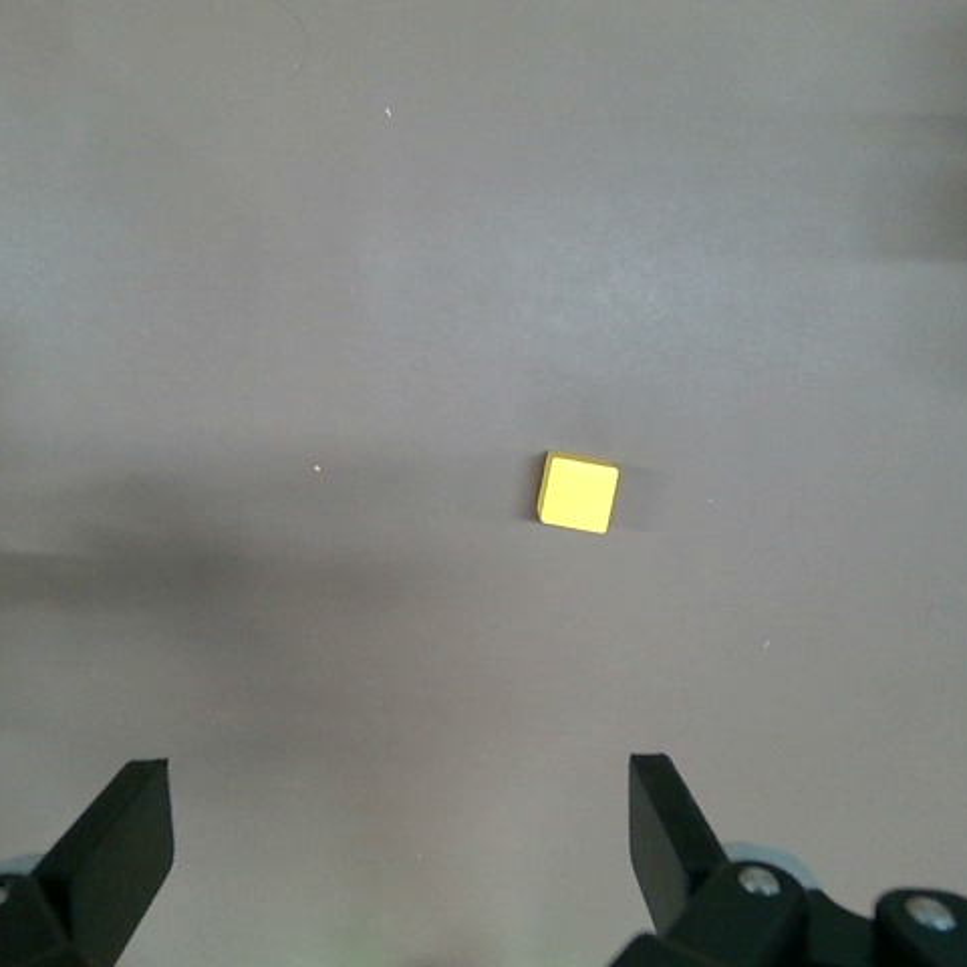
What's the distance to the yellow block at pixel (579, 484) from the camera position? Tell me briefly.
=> Looks like 0.572 m.
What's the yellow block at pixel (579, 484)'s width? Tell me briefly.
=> It measures about 0.053 m.
